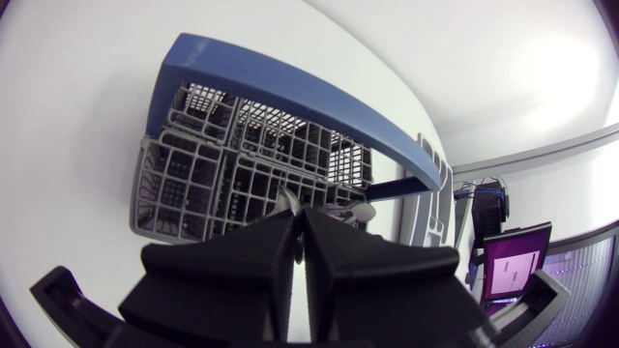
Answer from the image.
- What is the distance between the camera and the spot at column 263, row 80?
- About 7.0 cm.
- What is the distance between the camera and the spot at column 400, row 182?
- About 19.8 cm.
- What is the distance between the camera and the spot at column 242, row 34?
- About 32.1 cm.
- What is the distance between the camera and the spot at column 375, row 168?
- About 45.0 cm.
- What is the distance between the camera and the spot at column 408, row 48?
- About 53.7 cm.
